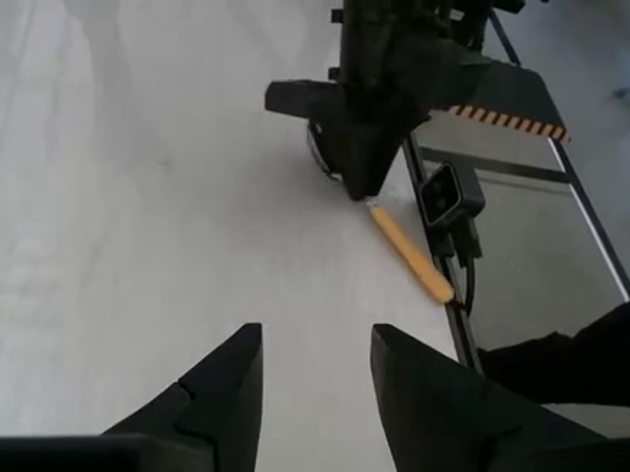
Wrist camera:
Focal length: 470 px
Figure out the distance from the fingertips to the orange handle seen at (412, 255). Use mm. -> 307 mm
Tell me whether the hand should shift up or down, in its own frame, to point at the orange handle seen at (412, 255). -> down
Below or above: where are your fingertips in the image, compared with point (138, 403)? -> above
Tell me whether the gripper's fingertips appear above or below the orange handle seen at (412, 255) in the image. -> below
